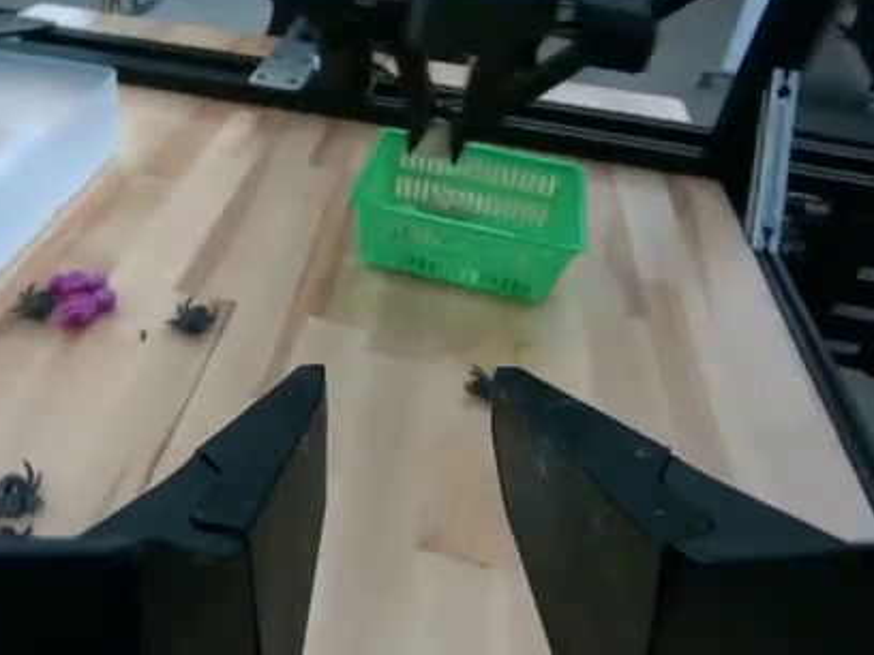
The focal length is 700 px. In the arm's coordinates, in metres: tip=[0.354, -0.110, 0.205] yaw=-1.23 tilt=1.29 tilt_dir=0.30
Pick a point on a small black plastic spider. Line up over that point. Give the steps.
Small black plastic spider: pixel (198, 315)
Spot straight below the gripper: below the picture
Offset right in the picture ≈ -0.076 m
Offset up in the picture ≈ 0.249 m
Picture right, in the arm's axes = (cos(yaw), sin(yaw)) = (cos(-1.23), sin(-1.23)) = (0.334, -0.942)
Picture up, in the arm's axes = (-sin(yaw), cos(yaw)) = (0.942, 0.334)
Move = offset right · picture right + offset up · picture up = -0.076 · (0.334, -0.942) + 0.249 · (0.942, 0.334) = (0.209, 0.155) m
Goal = tip + move = (0.354, -0.110) + (0.209, 0.155) = (0.563, 0.045) m
Distance to move = √(0.209² + 0.155²) = 0.260 m
Lined up before the move (within 0.02 m)? 0.260 ≥ 0.02, so no
